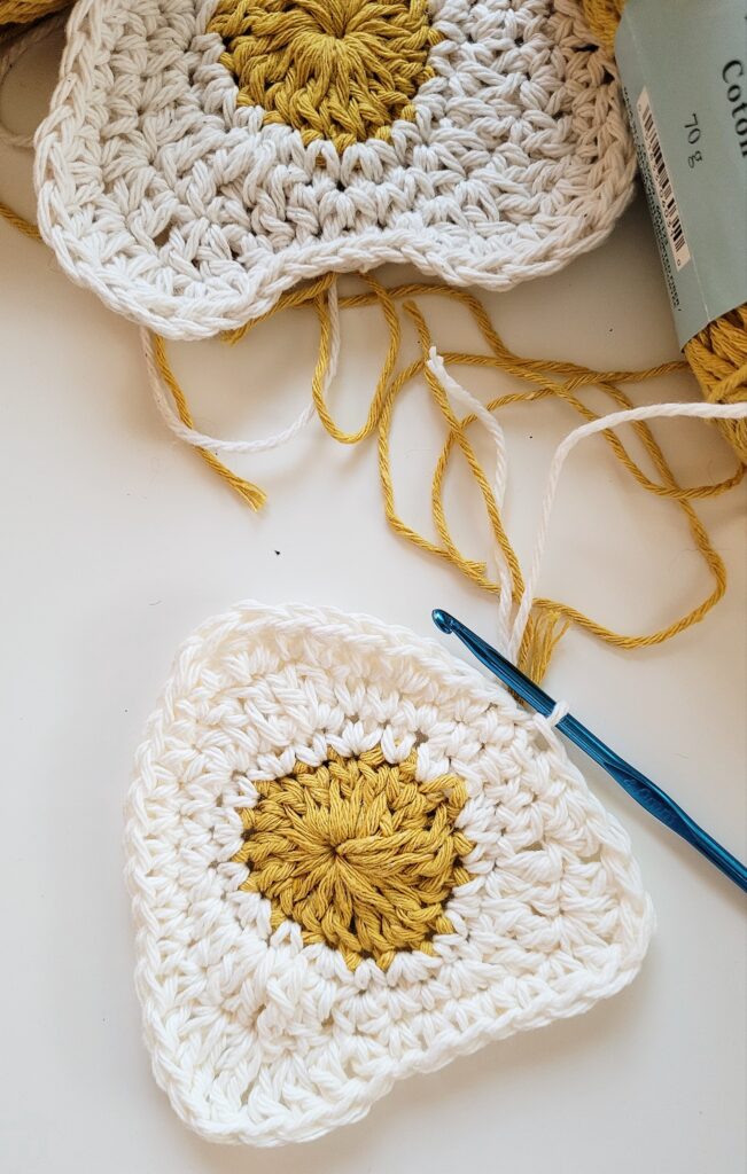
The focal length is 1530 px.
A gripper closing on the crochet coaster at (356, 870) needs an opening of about 11.5 cm.
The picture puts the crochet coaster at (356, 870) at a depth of 33.2 cm.
